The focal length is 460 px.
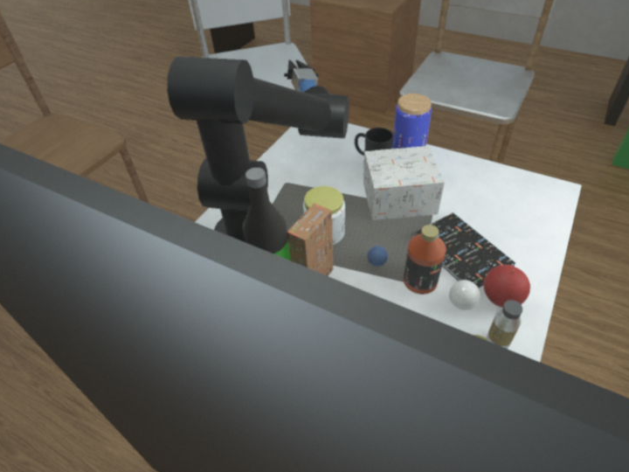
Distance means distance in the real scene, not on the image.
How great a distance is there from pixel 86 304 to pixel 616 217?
6.784ft

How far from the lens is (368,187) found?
107.1 cm

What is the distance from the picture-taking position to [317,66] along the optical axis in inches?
99.35

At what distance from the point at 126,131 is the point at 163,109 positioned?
0.262m

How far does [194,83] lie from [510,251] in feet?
2.343

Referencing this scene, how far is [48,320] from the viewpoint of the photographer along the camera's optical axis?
619mm

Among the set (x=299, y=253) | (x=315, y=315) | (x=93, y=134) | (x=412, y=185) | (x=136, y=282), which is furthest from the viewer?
(x=93, y=134)

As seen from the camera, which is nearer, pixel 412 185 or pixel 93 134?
pixel 412 185

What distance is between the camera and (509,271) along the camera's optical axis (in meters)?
0.845

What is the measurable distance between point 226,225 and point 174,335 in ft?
1.934

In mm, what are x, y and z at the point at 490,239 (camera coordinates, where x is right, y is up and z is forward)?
(386, -9, 1002)

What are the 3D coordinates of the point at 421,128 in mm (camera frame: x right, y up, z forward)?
(265, 266, 1127)

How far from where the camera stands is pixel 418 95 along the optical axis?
1.136 m

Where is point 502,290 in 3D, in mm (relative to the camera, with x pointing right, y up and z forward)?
(343, -99, 834)

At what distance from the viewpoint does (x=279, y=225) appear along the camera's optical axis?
77.9 centimetres

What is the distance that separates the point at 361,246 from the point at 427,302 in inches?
7.63

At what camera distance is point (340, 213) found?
95.2 cm

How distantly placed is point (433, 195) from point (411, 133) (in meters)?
0.205

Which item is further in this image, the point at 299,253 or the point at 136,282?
the point at 299,253

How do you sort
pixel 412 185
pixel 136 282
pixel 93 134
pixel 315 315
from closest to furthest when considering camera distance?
pixel 315 315 < pixel 136 282 < pixel 412 185 < pixel 93 134

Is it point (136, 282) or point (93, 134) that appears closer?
point (136, 282)

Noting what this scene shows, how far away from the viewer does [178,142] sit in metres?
2.400

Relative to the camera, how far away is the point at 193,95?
72.5 cm
